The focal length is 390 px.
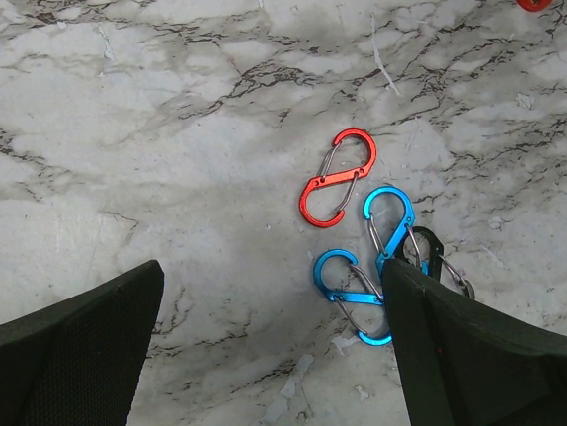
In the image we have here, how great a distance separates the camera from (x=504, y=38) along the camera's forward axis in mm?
204

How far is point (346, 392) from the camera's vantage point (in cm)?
17.9

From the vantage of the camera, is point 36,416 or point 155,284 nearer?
point 36,416

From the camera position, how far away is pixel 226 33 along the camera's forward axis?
18.3cm

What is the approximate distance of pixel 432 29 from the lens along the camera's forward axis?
0.652ft

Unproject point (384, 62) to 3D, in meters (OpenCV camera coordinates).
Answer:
(0.051, -0.075, 0.194)

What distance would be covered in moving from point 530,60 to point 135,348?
23.5 centimetres

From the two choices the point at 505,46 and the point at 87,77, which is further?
the point at 505,46

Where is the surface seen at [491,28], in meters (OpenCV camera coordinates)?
(0.111, -0.098, 0.204)

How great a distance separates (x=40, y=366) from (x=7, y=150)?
0.420ft

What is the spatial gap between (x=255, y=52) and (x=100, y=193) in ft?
0.314

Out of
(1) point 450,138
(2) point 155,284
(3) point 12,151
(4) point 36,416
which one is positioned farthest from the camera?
(1) point 450,138

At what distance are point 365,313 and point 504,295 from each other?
0.246ft

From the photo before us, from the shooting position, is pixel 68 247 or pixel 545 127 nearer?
pixel 68 247

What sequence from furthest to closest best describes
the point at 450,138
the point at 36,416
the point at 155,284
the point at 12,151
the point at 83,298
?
the point at 450,138, the point at 12,151, the point at 155,284, the point at 83,298, the point at 36,416

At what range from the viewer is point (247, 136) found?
0.181 meters

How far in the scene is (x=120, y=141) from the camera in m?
0.173

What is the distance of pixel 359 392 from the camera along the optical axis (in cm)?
18.0

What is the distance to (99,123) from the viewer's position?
0.172 m

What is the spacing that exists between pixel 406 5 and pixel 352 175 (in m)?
0.095

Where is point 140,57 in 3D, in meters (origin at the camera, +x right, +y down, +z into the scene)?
(-0.065, -0.070, 0.177)

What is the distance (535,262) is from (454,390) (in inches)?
5.81

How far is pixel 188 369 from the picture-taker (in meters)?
0.170
